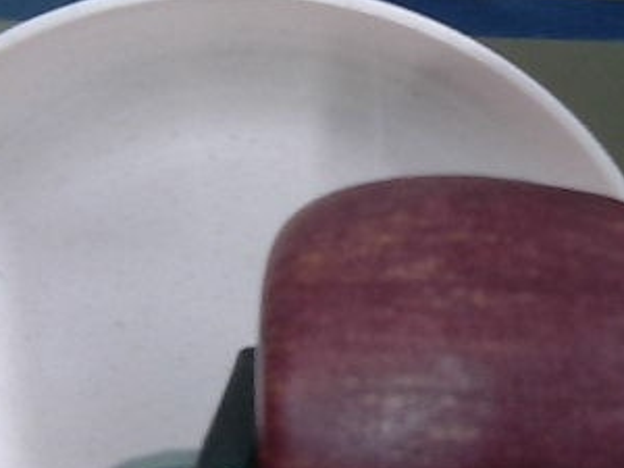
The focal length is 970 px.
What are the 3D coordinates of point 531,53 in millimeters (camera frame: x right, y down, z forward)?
(50, -41, 216)

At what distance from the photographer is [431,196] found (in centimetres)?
15.0

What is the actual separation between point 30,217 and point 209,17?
6.5cm

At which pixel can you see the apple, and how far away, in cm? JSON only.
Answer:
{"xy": [512, 412], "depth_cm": 12.1}

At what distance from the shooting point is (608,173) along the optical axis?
7.73 inches

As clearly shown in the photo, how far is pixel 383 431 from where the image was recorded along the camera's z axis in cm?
12.2

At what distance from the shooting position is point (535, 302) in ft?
0.43

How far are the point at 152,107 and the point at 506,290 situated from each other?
0.11 m

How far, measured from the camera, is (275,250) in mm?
158

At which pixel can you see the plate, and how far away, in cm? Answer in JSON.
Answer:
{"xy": [34, 267], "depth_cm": 22.9}

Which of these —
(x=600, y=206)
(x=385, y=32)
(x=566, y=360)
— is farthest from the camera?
(x=385, y=32)

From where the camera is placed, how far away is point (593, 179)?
0.20 m

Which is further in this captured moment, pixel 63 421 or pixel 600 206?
pixel 63 421

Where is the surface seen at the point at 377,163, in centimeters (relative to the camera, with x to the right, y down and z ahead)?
(1.5, -1.6, 21.9)

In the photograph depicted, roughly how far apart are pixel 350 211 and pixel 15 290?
10.9 centimetres

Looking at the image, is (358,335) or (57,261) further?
(57,261)

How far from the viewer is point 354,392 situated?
12.5 centimetres

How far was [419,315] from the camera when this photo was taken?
0.13 meters

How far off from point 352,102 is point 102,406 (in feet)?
0.31
